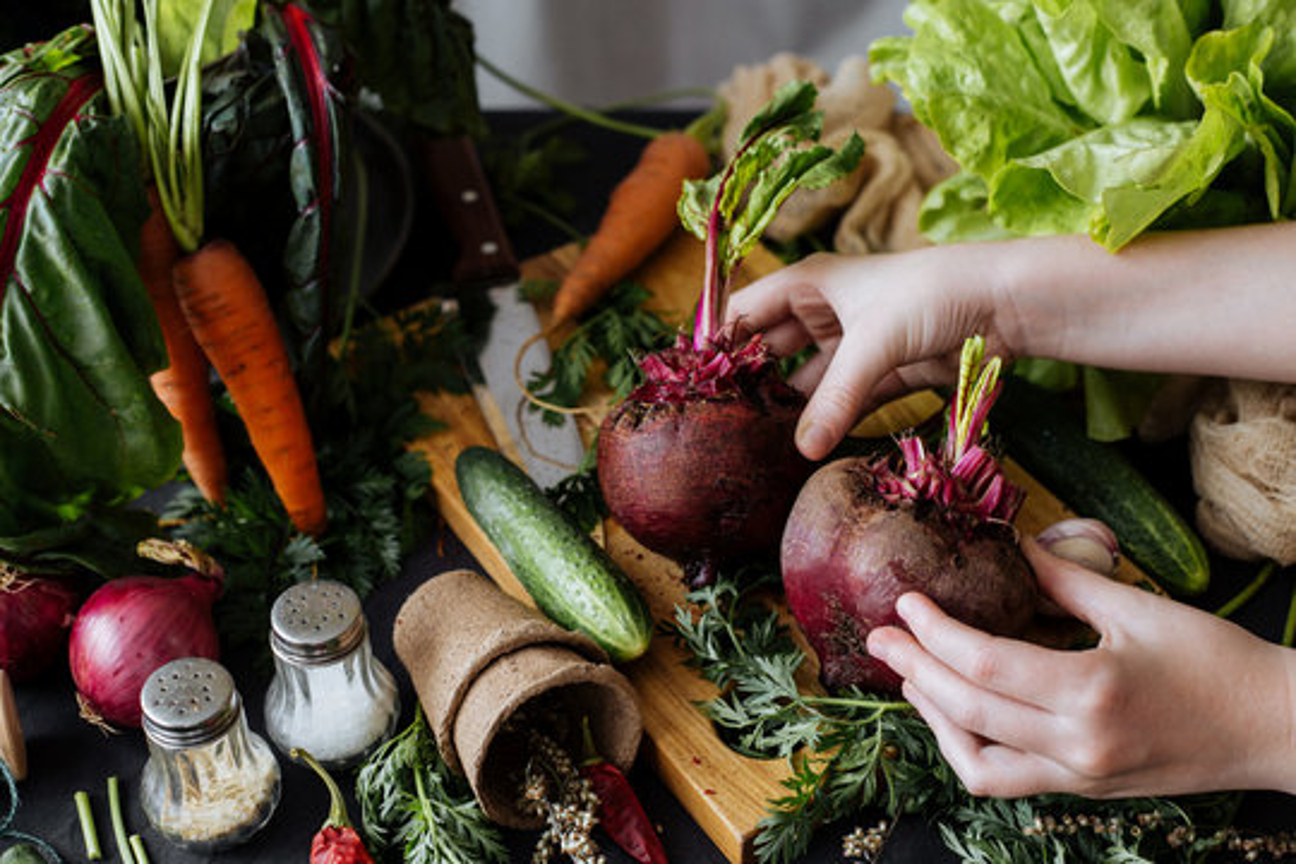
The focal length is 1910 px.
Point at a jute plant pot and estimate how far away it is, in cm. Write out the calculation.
Pixel: (505, 682)
Opposite edges: (404, 606), (627, 769)
Size in the image = sqrt((627 - 404)^2 + (769 - 606)^2) = 276 px
True size ≈ 9.8 cm
Depth = focal length * true size / size in the image = 1910 * 9.8 / 276 = 67.8 cm
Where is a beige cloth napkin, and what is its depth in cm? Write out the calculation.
Pixel: (879, 171)
Opposite edges: (759, 66), (925, 243)
Size in the image = sqrt((925 - 759)^2 + (243 - 66)^2) = 243 px
True size ≈ 11.4 cm
Depth = focal length * true size / size in the image = 1910 * 11.4 / 243 = 89.6 cm
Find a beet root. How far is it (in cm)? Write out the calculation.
Pixel: (889, 565)
Opposite edges: (781, 555), (1038, 589)
Size in the image = sqrt((1038 - 781)^2 + (589 - 555)^2) = 259 px
True size ≈ 8.9 cm
Depth = focal length * true size / size in the image = 1910 * 8.9 / 259 = 65.6 cm
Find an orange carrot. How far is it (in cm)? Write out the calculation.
Pixel: (183, 361)
Opposite edges: (150, 188), (214, 502)
Size in the image = sqrt((214 - 150)^2 + (502 - 188)^2) = 320 px
True size ≈ 12.7 cm
Depth = focal length * true size / size in the image = 1910 * 12.7 / 320 = 75.8 cm
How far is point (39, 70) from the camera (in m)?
0.699
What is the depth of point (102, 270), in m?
0.683
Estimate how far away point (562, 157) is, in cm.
97.6
